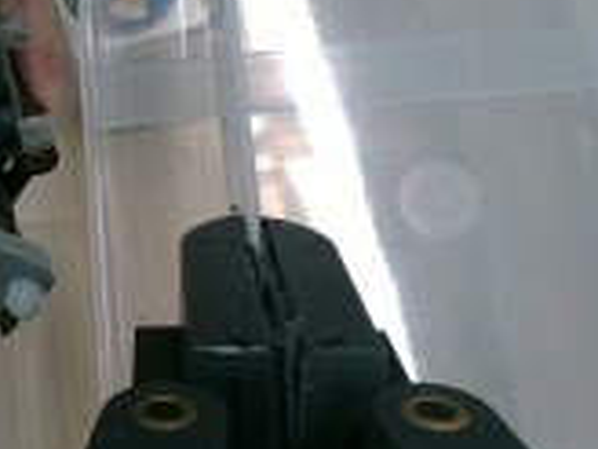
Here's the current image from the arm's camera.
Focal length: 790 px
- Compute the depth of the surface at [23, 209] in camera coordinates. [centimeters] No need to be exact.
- Around 29 centimeters.
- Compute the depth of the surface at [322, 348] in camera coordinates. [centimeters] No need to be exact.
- Around 8 centimeters.
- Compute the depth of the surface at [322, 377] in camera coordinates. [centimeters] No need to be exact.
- Around 8 centimeters.
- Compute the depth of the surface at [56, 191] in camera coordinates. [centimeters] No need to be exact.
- Around 29 centimeters.
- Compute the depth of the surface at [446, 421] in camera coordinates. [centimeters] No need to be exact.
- Around 8 centimeters.
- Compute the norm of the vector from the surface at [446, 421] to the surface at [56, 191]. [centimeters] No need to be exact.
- It comes to 24 centimeters.
